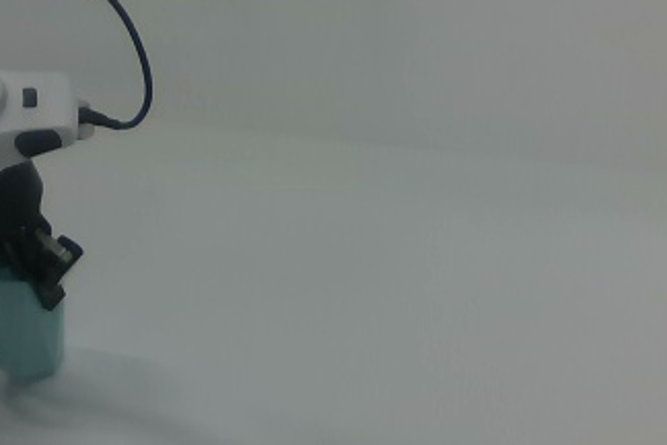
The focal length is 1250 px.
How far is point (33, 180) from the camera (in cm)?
94.2
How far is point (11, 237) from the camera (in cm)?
96.6
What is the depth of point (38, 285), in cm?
101.4
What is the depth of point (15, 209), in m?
0.931
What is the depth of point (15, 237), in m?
0.968
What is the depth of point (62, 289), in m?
1.037
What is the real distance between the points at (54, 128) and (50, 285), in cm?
16.5
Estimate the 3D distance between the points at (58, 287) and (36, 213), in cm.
10.5
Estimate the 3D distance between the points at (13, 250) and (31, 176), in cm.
6.7
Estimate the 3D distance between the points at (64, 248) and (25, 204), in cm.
4.9
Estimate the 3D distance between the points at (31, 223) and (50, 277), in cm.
5.3
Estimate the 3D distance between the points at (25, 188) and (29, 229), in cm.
3.5
